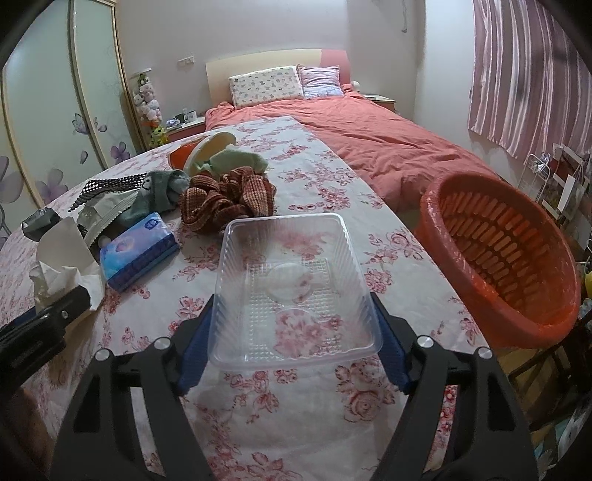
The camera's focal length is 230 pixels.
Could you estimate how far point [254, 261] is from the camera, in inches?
6.1 inches
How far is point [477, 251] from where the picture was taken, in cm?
33.0 centimetres
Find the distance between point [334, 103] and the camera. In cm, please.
167.3 centimetres
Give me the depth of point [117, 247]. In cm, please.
15.6 centimetres
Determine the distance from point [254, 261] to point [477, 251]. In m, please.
0.415 metres
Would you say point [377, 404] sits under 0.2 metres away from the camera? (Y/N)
Y
